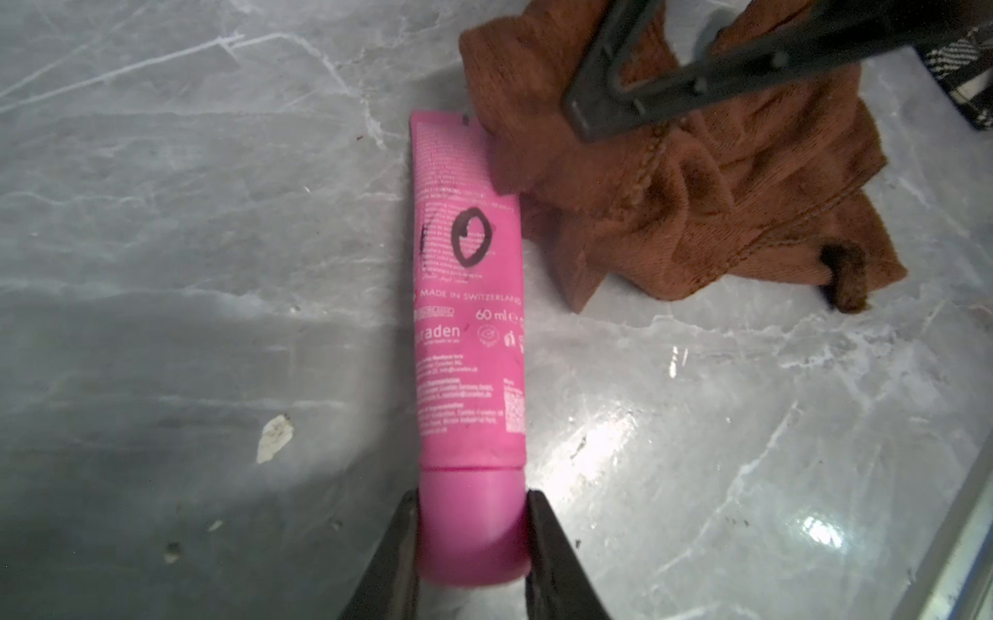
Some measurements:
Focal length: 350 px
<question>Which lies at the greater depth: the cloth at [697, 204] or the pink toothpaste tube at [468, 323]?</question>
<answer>The cloth.</answer>
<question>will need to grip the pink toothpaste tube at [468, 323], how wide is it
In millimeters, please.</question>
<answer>32mm.</answer>
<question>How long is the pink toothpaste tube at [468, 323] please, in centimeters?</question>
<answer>13cm.</answer>
